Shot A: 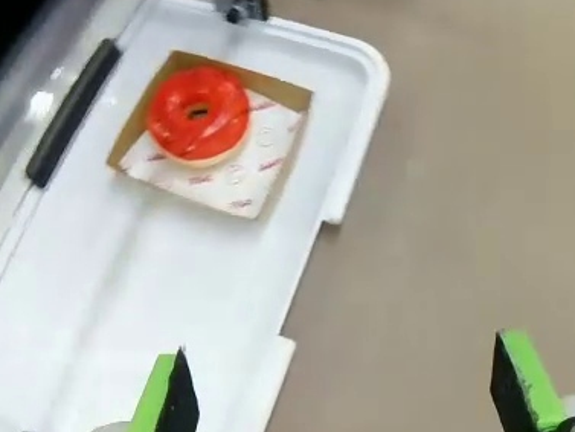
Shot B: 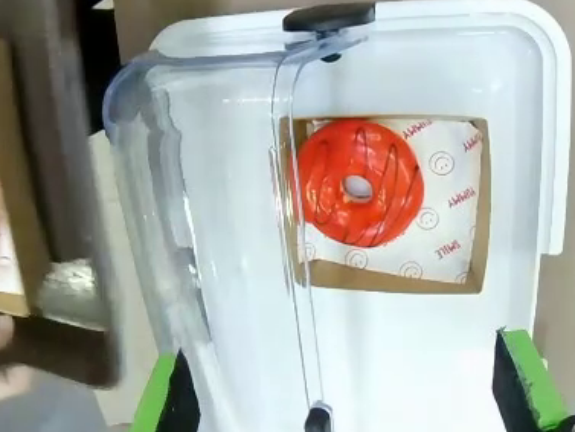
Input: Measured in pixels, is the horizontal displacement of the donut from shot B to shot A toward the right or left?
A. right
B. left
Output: B. left
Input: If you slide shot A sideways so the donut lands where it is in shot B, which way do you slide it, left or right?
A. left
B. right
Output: B. right
